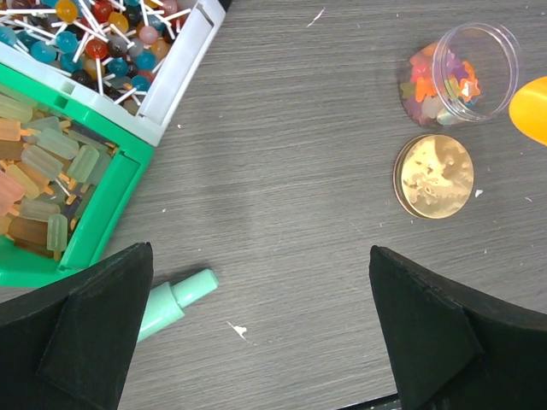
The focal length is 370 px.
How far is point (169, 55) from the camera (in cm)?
26.6
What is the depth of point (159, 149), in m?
0.311
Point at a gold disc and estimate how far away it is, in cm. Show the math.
Pixel: (433, 164)
Edge pixels: (433, 134), (433, 218)
Apparent span = 218 - 134 = 84 px
True span ≈ 8.1 cm
Depth = focal length * true span / apparent span = 370 * 8.1 / 84 = 35.7 cm
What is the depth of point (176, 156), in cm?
31.4
